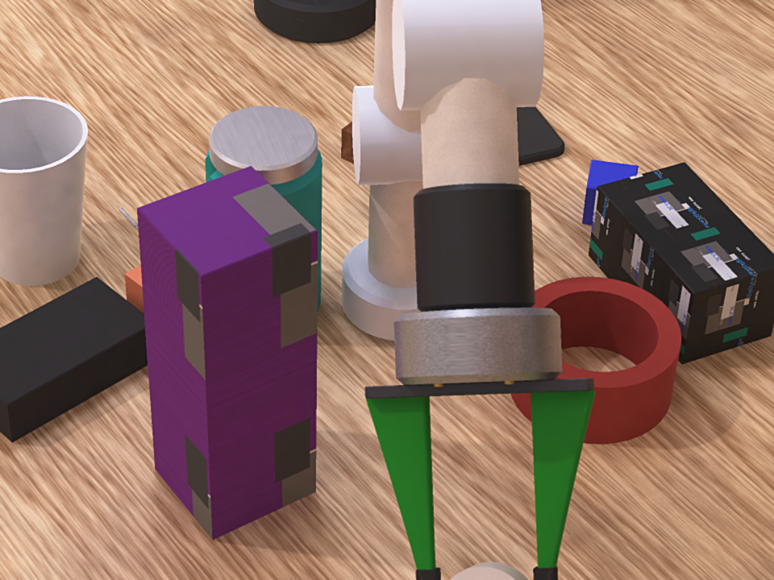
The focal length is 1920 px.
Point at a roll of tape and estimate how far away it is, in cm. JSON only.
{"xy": [623, 333], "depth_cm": 124.1}
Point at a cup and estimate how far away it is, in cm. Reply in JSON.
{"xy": [42, 192], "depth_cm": 122.8}
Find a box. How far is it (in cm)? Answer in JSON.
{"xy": [67, 355], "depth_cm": 118.8}
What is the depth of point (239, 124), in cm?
119.7
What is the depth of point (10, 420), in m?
1.162
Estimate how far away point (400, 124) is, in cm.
116.1
